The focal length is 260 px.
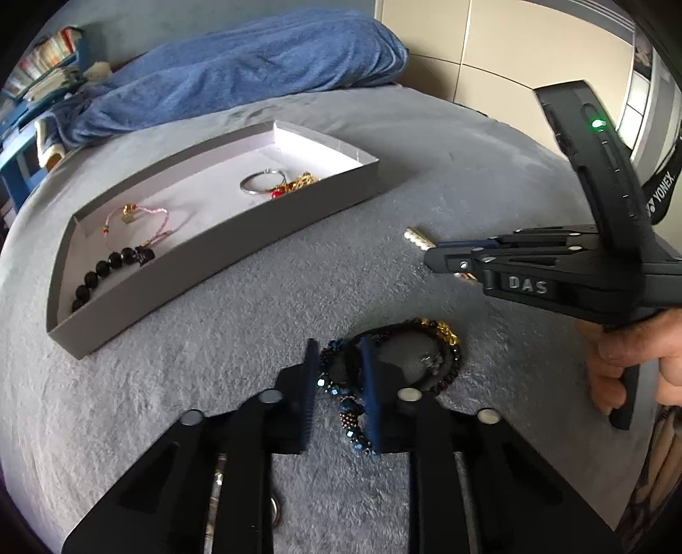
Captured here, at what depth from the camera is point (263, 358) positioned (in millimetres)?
130

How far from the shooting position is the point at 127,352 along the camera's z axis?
4.76 inches

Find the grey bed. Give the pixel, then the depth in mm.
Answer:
(212, 384), 117 mm

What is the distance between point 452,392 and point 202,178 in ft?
1.02

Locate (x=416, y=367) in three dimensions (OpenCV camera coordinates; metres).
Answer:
(0.039, 0.045, 0.129)

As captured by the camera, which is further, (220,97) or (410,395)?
(220,97)

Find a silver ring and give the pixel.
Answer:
(261, 181)

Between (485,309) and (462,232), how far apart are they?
81 mm

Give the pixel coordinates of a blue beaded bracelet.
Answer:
(348,405)

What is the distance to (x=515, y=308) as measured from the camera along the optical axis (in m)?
0.15

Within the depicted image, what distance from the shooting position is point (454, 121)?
499mm

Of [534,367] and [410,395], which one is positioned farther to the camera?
[534,367]

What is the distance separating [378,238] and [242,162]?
202 millimetres

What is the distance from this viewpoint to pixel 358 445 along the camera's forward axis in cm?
9.9

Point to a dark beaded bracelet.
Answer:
(443, 345)

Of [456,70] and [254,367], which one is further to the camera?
[456,70]

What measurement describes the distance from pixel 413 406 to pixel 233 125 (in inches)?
20.28

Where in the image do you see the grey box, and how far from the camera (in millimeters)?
[221,243], 151 millimeters

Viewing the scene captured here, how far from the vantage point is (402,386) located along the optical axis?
0.266 ft

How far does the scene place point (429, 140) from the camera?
1.210 ft

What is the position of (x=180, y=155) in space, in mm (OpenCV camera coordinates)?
(-188, -148, 239)

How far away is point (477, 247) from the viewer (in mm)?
154
